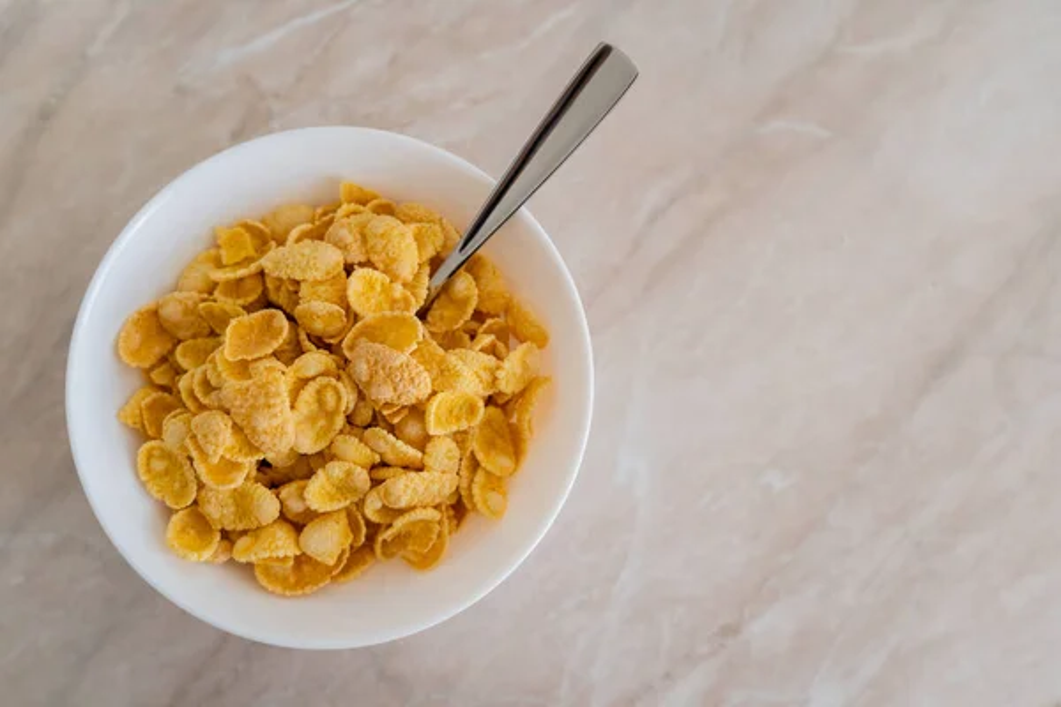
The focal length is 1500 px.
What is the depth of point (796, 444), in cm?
53.6
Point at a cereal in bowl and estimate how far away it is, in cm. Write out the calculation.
Position in the image: (329, 395)
Edges: (138, 465), (534, 317)
Apparent span = √((534 − 138)² + (465 − 317)²) = 423 px
Real span ≈ 12.8 cm
Depth = focal length × real span ÷ apparent span = 1500 × 12.8 ÷ 423 = 45.4 cm
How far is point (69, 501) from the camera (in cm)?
51.0
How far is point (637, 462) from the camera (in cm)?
52.6
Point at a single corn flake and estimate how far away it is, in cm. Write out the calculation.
Position in the image: (296, 575)
Edges: (255, 578), (342, 568)
Apparent span = √((342 − 255)² + (578 − 568)²) = 88 px
Real span ≈ 2.6 cm
Depth = focal length × real span ÷ apparent span = 1500 × 2.6 ÷ 88 = 44.3 cm
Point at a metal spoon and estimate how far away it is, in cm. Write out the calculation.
Position in the image: (545, 152)
Edges: (421, 311), (623, 53)
Apparent span = √((623 − 421)² + (311 − 53)²) = 328 px
Real span ≈ 9.9 cm
Depth = focal length × real span ÷ apparent span = 1500 × 9.9 ÷ 328 = 45.3 cm
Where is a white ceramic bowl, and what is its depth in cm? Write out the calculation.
Position in the image: (156, 276)
Edges: (209, 159), (435, 623)
Apparent span = √((435 − 209)² + (623 − 159)²) = 516 px
Real span ≈ 15.9 cm
Depth = focal length × real span ÷ apparent span = 1500 × 15.9 ÷ 516 = 46.2 cm
